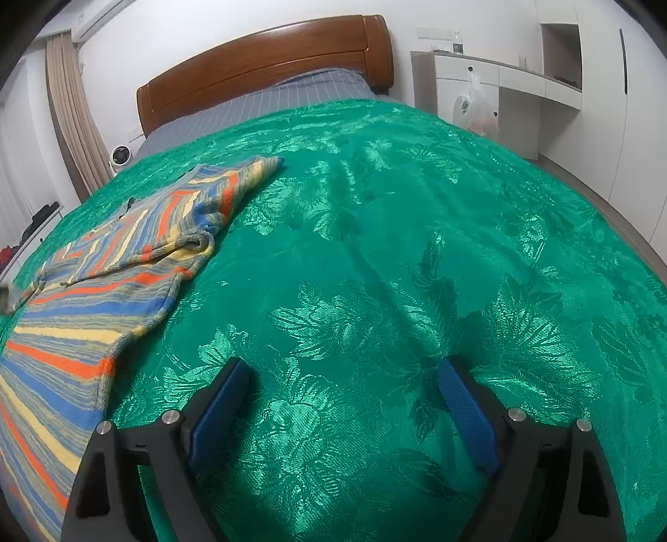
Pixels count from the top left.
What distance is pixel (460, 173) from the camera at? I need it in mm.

Maybe 194 millimetres.

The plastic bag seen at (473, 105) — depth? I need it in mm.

Approximately 1136 millimetres.

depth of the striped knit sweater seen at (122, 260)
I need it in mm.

Estimated at 191 millimetres.

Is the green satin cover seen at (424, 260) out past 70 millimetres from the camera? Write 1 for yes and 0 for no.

1

